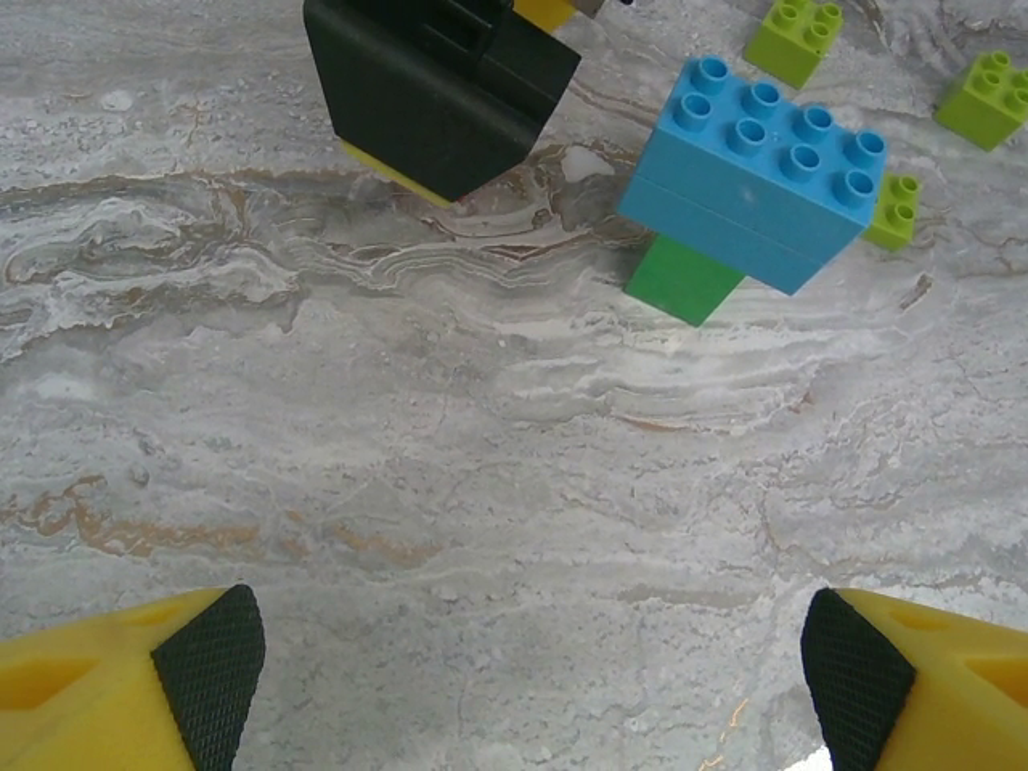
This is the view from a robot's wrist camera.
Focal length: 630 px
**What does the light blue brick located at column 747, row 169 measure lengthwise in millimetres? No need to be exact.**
around 63 millimetres

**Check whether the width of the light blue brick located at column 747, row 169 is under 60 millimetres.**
yes

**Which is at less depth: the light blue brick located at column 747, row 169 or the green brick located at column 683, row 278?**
The light blue brick is in front.

